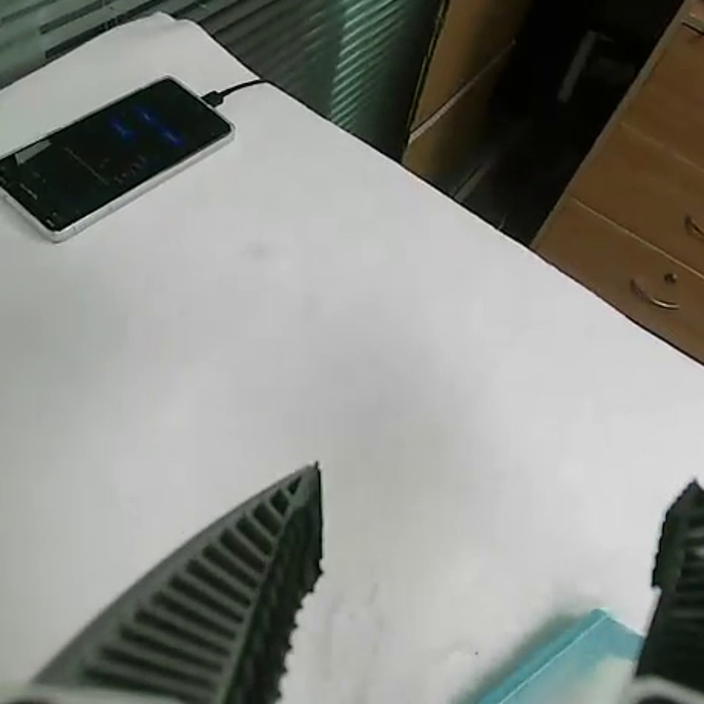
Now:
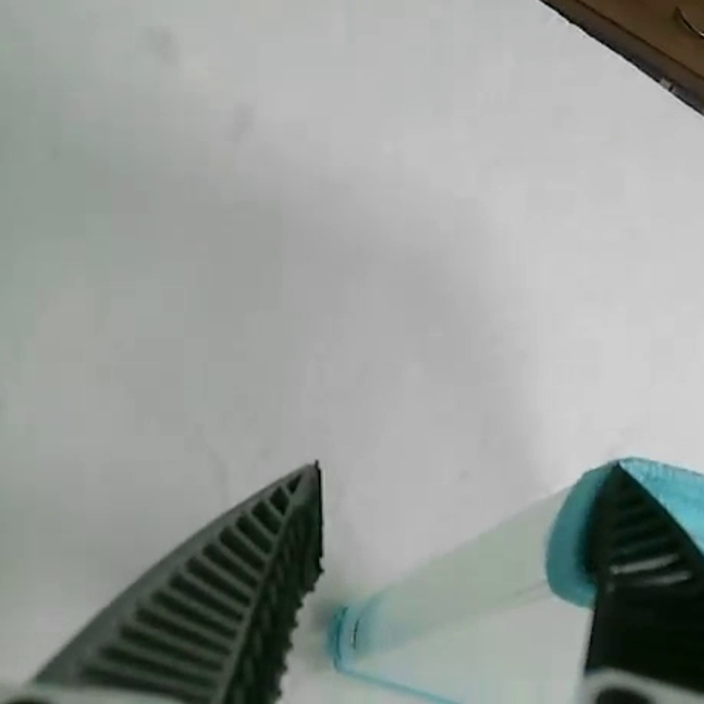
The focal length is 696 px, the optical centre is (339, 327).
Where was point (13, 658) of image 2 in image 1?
out of view
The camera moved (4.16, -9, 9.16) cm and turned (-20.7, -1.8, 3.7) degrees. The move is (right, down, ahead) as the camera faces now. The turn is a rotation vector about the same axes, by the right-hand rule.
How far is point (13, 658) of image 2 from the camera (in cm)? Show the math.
Same point in image 1: out of view, so can't triangulate
Depth by eye ≈ 30.3 cm
